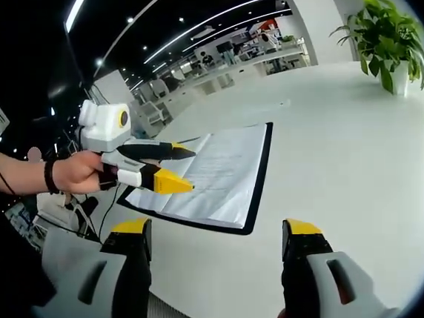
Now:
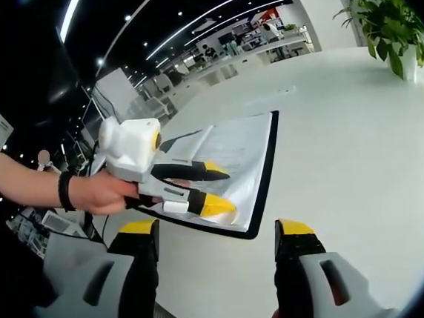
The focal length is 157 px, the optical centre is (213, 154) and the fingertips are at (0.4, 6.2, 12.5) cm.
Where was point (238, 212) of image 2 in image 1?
[234, 211]
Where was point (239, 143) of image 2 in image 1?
[236, 150]
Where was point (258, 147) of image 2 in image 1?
[253, 155]
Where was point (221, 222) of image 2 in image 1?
[218, 220]
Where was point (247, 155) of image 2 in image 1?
[244, 161]
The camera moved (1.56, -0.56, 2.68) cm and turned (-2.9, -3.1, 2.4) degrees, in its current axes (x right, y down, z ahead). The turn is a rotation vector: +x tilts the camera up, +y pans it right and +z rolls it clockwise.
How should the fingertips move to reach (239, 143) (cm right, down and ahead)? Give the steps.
Match in image 1: (236, 150)
Lens distortion: small
With the camera's turn undone = (236, 150) rotated by (2.9, 3.1, -2.4) degrees = (244, 141)
Shift in x = 244 - 239 = 5 px, too small to triangulate
Depth by eye ≈ 34.0 cm
Right of the camera = (x - centre x) * depth / focal length = (239 - 213) * 34.0 / 157 = 5.6 cm
Down from the camera = (y - centre y) * depth / focal length = (143 - 154) * 34.0 / 157 = -2.4 cm
From the fingertips = (right, down, depth) - fingertips = (5.6, -2.4, 34.0) - (0.4, 6.2, 12.5) = (5.2, -8.6, 21.5) cm
Between the fingers? no
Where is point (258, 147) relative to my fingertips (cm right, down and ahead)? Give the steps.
Match in image 1: (253, 155)
Lens distortion: small
With the camera's turn undone = (253, 155) rotated by (2.9, 3.1, -2.4) degrees = (262, 145)
Shift in x = 262 - 258 = 4 px, too small to triangulate
Depth by eye ≈ 29.6 cm
Right of the camera ≈ 8.7 cm
Down from the camera ≈ -1.3 cm
From the fingertips = (right, down, depth) - fingertips = (8.7, -1.3, 29.6) - (0.4, 6.2, 12.5) = (8.3, -7.5, 17.1) cm
Between the fingers? no
